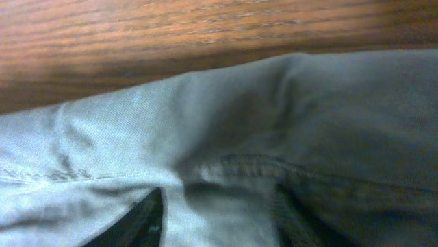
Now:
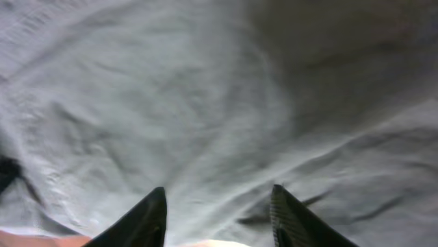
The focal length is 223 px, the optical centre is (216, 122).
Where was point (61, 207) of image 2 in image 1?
out of view
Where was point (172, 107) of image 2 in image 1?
out of view
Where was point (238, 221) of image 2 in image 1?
out of view
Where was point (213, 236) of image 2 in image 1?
out of view
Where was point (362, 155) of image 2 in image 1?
out of view
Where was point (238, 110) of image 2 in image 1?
out of view
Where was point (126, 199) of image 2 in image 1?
out of view
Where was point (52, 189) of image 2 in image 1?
out of view
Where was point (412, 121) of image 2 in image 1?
out of view
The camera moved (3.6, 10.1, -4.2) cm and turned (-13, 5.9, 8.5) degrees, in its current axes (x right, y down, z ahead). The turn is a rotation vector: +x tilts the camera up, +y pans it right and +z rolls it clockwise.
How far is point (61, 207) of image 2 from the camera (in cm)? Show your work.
Same point in image 1: out of view, so can't triangulate
Depth ≈ 25.7 cm
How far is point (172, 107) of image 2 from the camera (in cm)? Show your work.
Same point in image 1: out of view, so can't triangulate
Depth ≈ 18.4 cm
